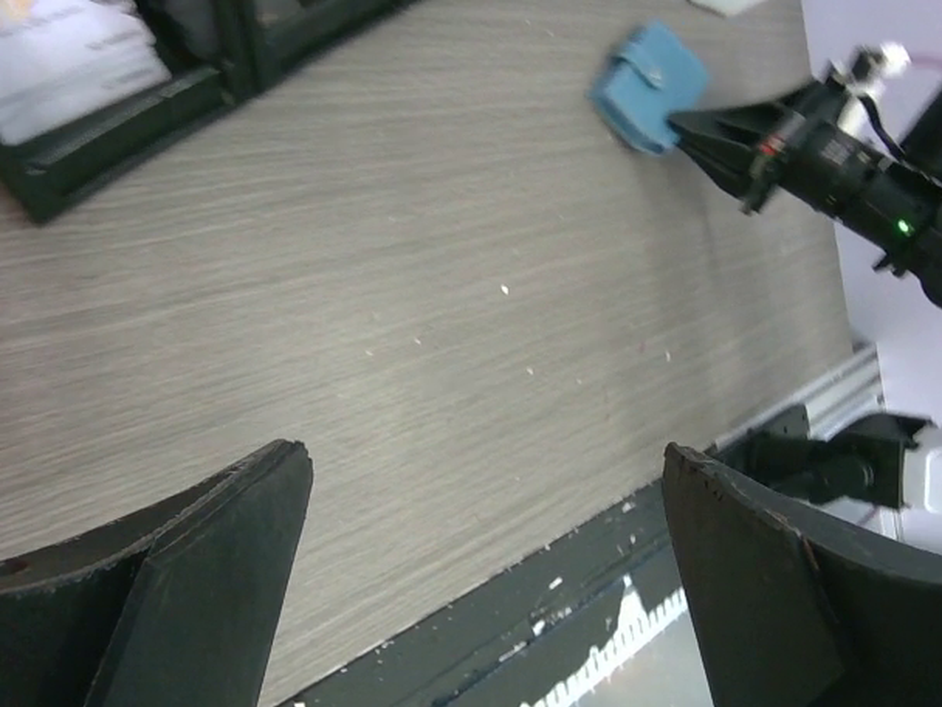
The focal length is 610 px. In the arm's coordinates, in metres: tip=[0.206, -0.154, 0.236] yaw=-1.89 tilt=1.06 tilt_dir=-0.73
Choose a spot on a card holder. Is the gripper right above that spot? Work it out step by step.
Card holder: pixel (50, 171)
Going straight down, the gripper lands at: (249, 426)
Error right in the image ≈ -0.091 m
Error up in the image ≈ 0.106 m
Image right, in the arm's axes = (cos(yaw), sin(yaw)) = (cos(-1.89), sin(-1.89)) = (-0.314, -0.949)
Image up, in the arm's axes = (-sin(yaw), cos(yaw)) = (0.949, -0.314)
Move = error right * image right + error up * image up = -0.091 * (-0.314, -0.949) + 0.106 * (0.949, -0.314) = (0.129, 0.053) m
New position = tip + move = (0.206, -0.154) + (0.129, 0.053) = (0.335, -0.101) m
Distance to move = sqrt(0.129^2 + 0.053^2) = 0.139 m
Lined up (within 0.02 m)? 0.139 >= 0.02, so no
